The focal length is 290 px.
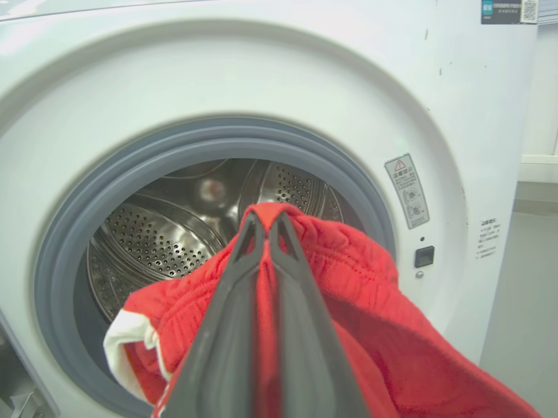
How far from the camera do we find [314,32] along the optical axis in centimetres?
19.6

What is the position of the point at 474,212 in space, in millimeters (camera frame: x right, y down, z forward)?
(197, 4, 289)

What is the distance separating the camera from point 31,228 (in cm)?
20.6

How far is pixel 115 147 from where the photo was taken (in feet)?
0.662

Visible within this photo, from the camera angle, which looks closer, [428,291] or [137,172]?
[137,172]

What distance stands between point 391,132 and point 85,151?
245 millimetres

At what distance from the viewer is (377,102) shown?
237mm

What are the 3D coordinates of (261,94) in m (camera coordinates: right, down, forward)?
(-0.013, -0.088, 0.215)

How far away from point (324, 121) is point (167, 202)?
48.2cm

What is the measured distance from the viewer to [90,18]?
0.162 meters

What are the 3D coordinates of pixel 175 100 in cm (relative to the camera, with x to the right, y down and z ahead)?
(-7.4, -7.9, 20.1)

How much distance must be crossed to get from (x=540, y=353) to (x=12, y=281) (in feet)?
3.342

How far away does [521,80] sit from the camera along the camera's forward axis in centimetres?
25.1

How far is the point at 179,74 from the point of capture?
0.641 ft

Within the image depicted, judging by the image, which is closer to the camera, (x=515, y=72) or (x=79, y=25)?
(x=79, y=25)

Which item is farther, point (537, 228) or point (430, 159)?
point (537, 228)

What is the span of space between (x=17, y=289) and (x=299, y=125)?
0.262 metres

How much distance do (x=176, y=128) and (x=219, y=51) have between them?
0.204 feet

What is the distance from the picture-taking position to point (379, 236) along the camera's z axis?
0.288 m

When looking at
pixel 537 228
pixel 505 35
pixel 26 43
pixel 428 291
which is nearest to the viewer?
pixel 26 43

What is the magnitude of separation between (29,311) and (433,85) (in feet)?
1.250

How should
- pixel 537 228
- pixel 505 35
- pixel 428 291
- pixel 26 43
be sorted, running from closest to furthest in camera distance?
pixel 26 43 → pixel 505 35 → pixel 428 291 → pixel 537 228

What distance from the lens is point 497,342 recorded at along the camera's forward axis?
74.0 centimetres
